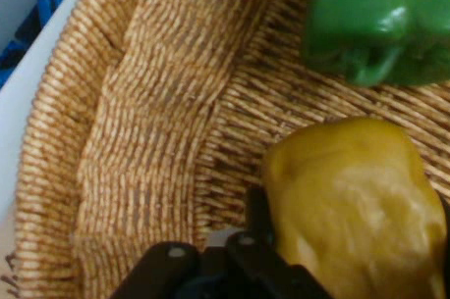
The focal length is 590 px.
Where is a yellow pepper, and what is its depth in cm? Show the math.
Position in the image: (342, 172)
Endpoints: (276, 236), (441, 203)
Apparent span = √((441 - 276)² + (236 - 203)²) = 168 px
Real span ≈ 4.4 cm
Distance from the camera = focal length · real span / apparent span = 590 · 4.4 / 168 = 15.5 cm
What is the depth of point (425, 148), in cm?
24.3
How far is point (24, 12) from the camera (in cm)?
53.1
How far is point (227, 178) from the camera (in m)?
0.24
